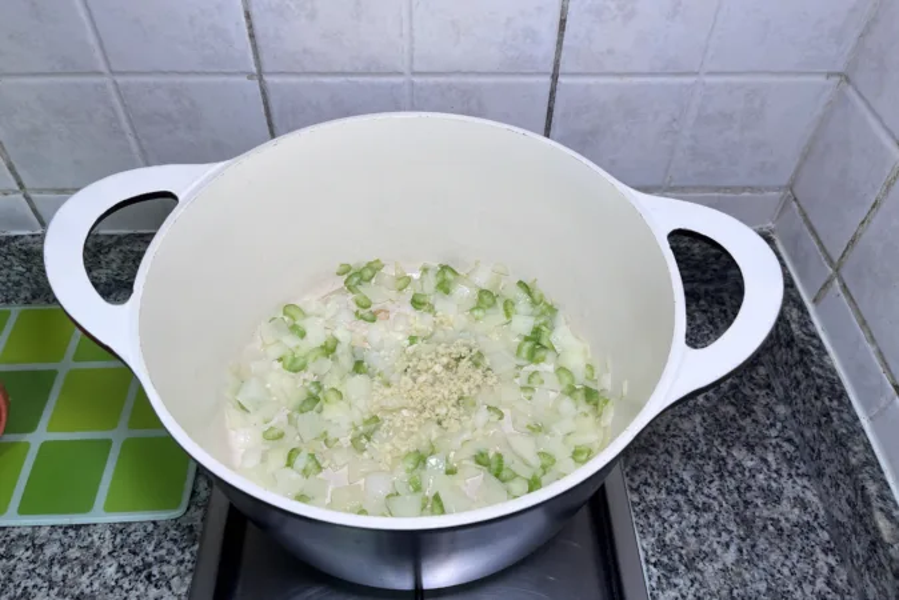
Q: How far away does the pot rim seen at 412,520 sit from the point where this was shot?
A: About 16.5 in
Q: camera distance: the pot handle seen at 752,291 less than the minced garlic seen at 428,394?
A: Yes
Q: Please tell me the depth of the surface at 112,376 as seen from the camera.
A: About 24.3 in
Q: Estimate the camera's range to the surface at 374,95.
A: About 22.7 in
Q: How far does the surface at 539,83 lie from the point of view of this shot?
A: About 22.5 in
